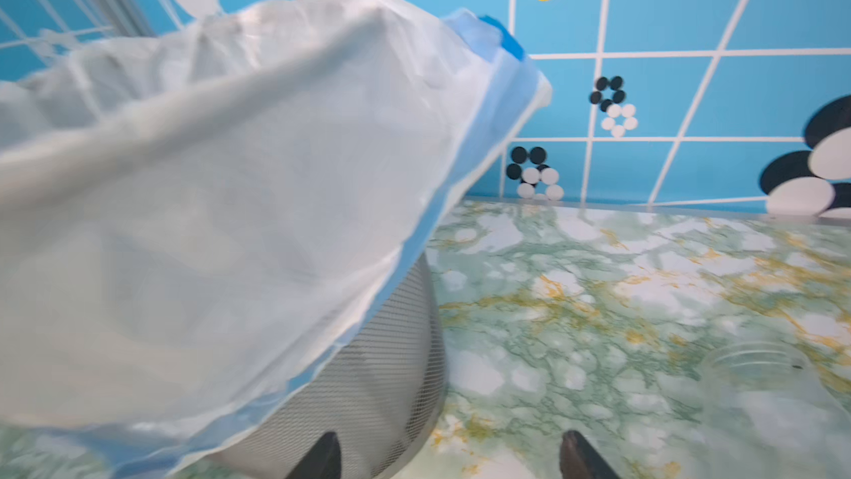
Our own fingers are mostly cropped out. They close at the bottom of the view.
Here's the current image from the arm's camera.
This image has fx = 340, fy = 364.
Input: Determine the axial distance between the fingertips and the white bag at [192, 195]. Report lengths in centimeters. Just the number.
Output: 1.9
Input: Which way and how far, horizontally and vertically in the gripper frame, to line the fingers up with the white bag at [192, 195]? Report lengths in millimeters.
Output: left 63, up 63
